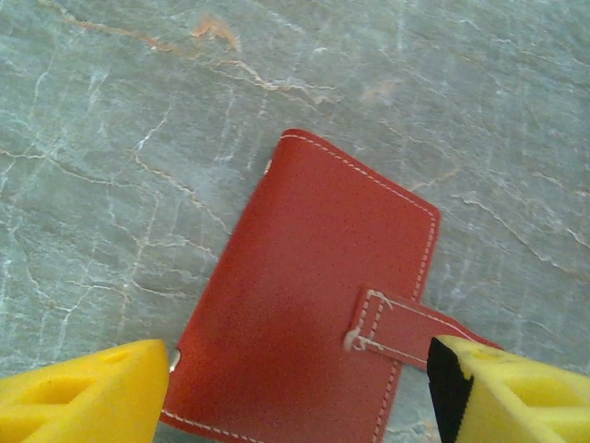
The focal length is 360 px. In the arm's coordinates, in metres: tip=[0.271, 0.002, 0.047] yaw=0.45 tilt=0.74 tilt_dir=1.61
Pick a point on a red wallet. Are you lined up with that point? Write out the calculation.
Red wallet: pixel (313, 305)
Where the gripper would land if lowered vertically: (270, 346)
Offset right in the image ≈ 0.015 m
Offset up in the image ≈ 0.013 m
Image right, in the arm's axes = (cos(yaw), sin(yaw)) = (cos(0.45), sin(0.45)) = (0.900, 0.435)
Image up, in the arm's axes = (-sin(yaw), cos(yaw)) = (-0.435, 0.900)
Move = offset right × image right + offset up × image up = 0.015 × (0.900, 0.435) + 0.013 × (-0.435, 0.900) = (0.008, 0.018) m
Goal = tip + move = (0.271, 0.002) + (0.008, 0.018) = (0.279, 0.020) m
Length of the move = √(0.008² + 0.018²) = 0.01970 m
Lined up (within 0.02 m)? 0.01970 < 0.02, so yes
